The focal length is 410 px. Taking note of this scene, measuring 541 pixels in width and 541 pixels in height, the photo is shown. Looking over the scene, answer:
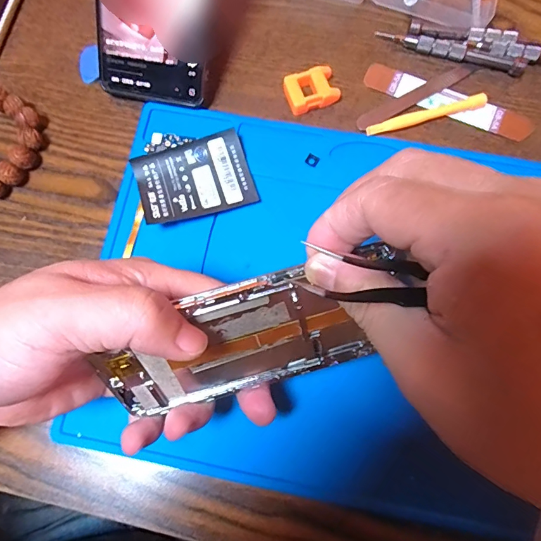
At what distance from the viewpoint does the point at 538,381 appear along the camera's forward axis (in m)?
0.104

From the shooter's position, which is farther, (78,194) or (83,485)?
(78,194)

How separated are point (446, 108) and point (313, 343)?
7.62 inches

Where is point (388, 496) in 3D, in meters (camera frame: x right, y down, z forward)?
(0.067, 0.129, 0.236)

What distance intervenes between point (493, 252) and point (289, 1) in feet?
0.945

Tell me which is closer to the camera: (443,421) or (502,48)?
(443,421)

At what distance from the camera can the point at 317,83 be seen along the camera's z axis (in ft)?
0.929

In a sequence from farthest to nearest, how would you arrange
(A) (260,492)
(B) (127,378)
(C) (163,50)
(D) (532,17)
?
(D) (532,17) > (C) (163,50) > (A) (260,492) > (B) (127,378)

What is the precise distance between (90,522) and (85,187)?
0.352 metres

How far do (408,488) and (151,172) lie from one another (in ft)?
0.818

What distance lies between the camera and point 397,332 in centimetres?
13.7

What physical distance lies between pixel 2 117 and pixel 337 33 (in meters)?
0.249

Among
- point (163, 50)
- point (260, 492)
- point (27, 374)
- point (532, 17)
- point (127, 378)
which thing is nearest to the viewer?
point (27, 374)

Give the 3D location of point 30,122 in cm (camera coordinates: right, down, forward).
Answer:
(-16.4, -10.1, 28.2)

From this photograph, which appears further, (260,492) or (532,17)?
(532,17)

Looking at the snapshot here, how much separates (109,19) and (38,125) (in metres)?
0.086

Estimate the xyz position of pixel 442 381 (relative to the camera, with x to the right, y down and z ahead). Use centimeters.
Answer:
(5.1, 3.3, 12.4)

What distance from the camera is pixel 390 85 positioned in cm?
29.2

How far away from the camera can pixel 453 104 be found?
11.15 inches

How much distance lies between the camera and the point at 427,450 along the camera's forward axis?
0.786 feet

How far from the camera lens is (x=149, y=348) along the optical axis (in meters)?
0.153

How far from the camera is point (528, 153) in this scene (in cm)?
28.1

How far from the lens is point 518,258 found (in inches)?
4.10
